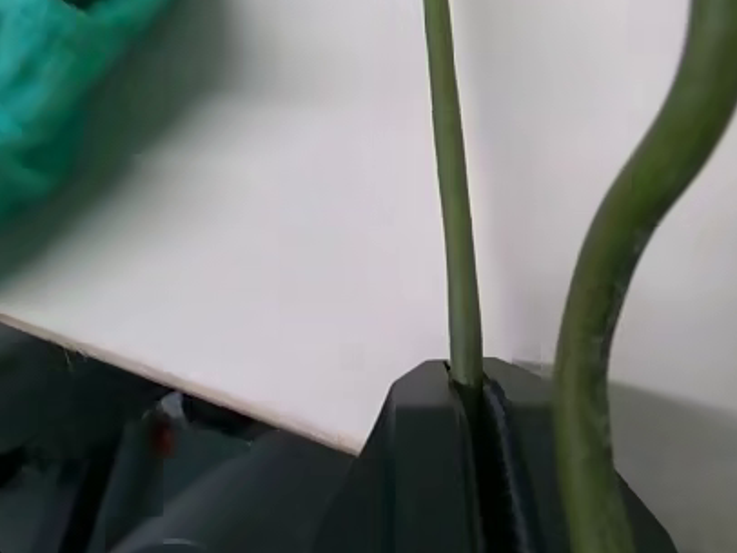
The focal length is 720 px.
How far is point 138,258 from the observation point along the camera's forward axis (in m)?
0.154

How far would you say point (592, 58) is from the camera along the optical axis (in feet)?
0.357

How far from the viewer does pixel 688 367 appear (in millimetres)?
91

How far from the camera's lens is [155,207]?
0.501 feet

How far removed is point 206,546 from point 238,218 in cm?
18.9

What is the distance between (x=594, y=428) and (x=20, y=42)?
0.424 ft

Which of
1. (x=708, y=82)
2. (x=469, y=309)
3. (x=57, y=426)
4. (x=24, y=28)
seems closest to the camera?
(x=708, y=82)

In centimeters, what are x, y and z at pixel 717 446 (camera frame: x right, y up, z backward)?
(4.5, -2.2, -8.9)

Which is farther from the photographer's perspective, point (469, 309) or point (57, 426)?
point (57, 426)

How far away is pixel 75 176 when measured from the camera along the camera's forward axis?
16.3cm

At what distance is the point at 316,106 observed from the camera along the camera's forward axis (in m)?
0.137

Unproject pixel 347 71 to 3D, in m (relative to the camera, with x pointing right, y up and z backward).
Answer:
(-0.004, 0.037, -0.134)

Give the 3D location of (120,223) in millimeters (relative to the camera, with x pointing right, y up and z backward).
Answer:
(-53, 11, -157)

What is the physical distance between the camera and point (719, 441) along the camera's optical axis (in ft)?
0.292

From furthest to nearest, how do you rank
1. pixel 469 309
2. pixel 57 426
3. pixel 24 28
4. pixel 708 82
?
pixel 57 426
pixel 24 28
pixel 469 309
pixel 708 82

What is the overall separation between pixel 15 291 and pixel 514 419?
137mm

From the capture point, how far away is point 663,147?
0.175 feet

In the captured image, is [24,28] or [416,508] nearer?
[416,508]

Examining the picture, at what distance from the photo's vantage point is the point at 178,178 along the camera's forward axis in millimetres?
150

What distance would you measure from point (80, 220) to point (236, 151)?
0.043 metres

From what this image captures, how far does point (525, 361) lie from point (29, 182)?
0.108 meters

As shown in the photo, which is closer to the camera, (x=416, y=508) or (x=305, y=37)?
(x=416, y=508)
